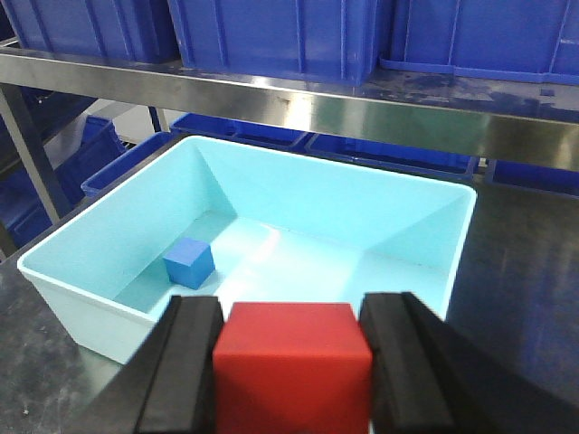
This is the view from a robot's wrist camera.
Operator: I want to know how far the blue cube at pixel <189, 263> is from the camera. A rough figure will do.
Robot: roughly 43 cm
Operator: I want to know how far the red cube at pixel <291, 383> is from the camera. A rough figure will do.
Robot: roughly 10 cm
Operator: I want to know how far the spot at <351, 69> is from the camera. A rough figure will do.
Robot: roughly 64 cm
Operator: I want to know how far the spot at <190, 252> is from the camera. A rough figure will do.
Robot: roughly 44 cm
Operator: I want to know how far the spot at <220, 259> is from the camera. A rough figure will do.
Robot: roughly 48 cm
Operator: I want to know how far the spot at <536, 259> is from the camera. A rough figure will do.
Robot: roughly 48 cm
